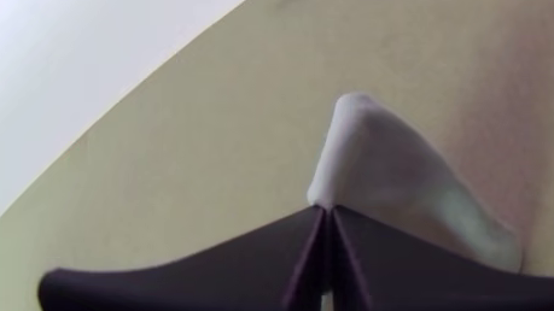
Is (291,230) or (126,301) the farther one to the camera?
(291,230)

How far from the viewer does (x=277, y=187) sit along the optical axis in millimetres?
267

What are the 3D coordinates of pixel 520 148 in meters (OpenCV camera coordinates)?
(0.121, -0.001, 0.182)

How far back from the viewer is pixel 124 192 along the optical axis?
1.212ft

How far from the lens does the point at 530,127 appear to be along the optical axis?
7.16 inches

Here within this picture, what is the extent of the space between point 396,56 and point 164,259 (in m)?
0.225

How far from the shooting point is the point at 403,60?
0.241 m

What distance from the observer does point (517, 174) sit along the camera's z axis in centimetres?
17.9

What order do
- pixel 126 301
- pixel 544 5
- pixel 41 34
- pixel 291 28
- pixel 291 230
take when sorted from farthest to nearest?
pixel 41 34 > pixel 291 28 > pixel 544 5 > pixel 291 230 > pixel 126 301

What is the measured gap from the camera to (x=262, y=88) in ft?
1.006

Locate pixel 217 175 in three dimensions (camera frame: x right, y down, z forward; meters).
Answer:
(-0.043, 0.015, 0.303)

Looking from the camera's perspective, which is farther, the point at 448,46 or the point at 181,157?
the point at 181,157

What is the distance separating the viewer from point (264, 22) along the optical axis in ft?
1.097

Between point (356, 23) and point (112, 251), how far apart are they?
28.5 cm

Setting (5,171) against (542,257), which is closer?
(542,257)

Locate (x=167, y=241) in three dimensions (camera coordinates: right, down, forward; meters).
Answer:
(-0.086, 0.068, 0.312)

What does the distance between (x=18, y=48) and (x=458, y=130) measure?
0.431 meters

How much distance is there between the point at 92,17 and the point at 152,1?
0.067 metres

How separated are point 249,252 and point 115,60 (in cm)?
41.3

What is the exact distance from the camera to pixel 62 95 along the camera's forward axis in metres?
0.447

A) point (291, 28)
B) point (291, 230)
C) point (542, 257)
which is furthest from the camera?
point (291, 28)

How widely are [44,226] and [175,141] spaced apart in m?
0.261

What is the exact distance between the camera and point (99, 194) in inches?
15.64
